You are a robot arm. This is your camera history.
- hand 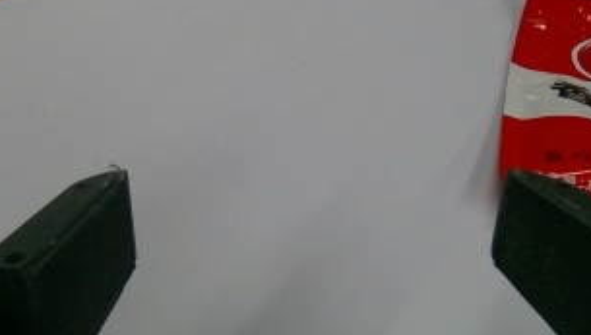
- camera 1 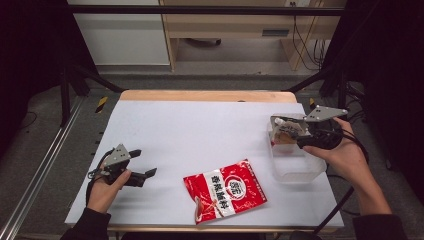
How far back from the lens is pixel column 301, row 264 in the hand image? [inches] Roughly 6.9 in from the viewpoint.
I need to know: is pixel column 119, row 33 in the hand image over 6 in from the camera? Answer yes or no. Yes
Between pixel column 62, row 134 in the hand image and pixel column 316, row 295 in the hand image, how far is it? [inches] Close to 6.2 in.
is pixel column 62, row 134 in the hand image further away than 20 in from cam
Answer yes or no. No
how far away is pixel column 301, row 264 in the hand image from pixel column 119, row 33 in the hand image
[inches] Close to 8.4 in.
